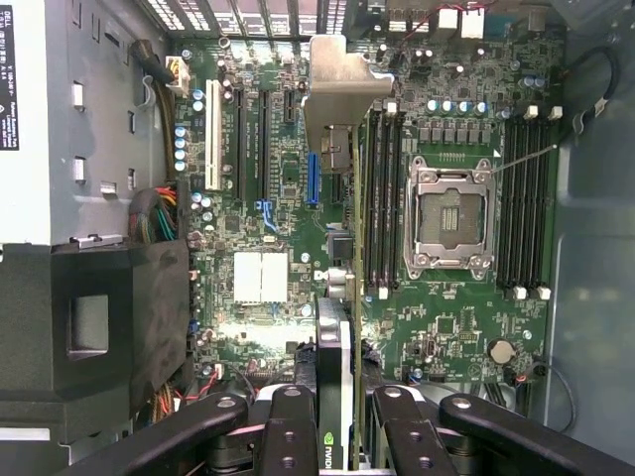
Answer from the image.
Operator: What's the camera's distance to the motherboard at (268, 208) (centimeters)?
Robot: 32.1 cm
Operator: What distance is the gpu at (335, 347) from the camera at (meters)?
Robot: 0.131 m
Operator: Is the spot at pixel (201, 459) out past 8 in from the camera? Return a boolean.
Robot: false
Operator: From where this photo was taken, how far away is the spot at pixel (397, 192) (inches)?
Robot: 12.8 in
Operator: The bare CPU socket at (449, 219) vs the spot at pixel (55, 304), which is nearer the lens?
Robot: the spot at pixel (55, 304)
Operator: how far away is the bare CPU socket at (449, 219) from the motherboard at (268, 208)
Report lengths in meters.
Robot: 0.152 m
